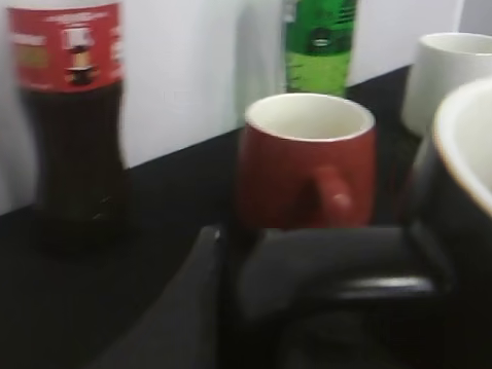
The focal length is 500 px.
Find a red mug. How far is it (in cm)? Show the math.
Pixel: (307, 148)
Edge pixels: (239, 161), (375, 161)
Size in the image = 375 - 239 = 136 px
Real size ≈ 8.3 cm
Distance = focal length × real size / size in the image = 500 × 8.3 / 136 = 30.5 cm
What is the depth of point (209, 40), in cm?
45.1
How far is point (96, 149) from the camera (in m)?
0.298
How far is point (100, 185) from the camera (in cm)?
30.6
